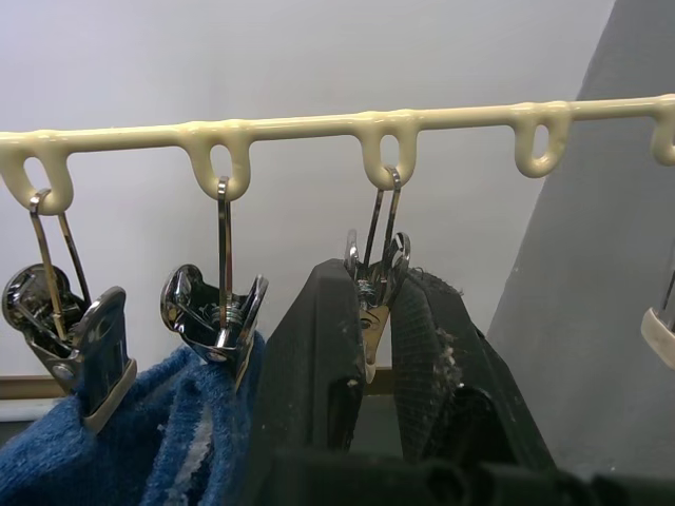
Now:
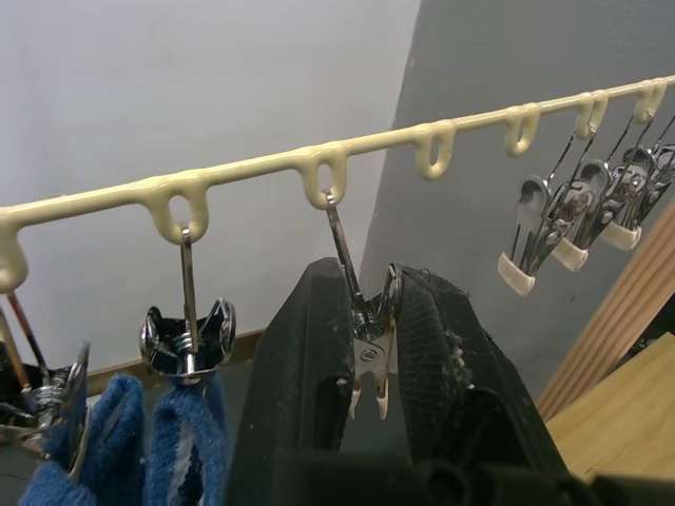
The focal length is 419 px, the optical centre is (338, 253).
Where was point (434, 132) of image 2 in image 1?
[539, 114]
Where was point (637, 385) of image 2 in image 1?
out of view
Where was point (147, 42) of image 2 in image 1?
[314, 59]
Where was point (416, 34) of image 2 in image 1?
[598, 53]
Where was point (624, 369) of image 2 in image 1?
out of view
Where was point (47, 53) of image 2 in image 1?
[233, 67]
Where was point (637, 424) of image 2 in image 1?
out of view
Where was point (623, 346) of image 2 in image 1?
out of view
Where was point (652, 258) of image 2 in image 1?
out of view
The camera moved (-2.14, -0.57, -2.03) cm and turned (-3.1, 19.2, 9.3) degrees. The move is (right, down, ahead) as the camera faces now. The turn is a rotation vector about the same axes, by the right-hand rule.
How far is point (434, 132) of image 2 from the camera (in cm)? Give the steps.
Same point in image 1: (539, 114)
Lens distortion: small
Corrected for the turn = (539, 114) rotated by (3.1, -19.2, -9.3) degrees = (364, 84)
Disparity in x = 364 - 434 = -70 px
Pixels from centre = 364 - 338 = 26 px
Depth = (focal length * move right - pixels from centre * move ahead) / disparity = (419 * (-2.14) - 26 * (-2.03)) / (-70) = (-896.66 - (-52.78)) / (-70) = -843.88 / (-70) = 12.1 cm
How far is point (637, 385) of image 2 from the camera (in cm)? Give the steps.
Same point in image 1: out of view, so can't triangulate
Depth ~ 36.1 cm
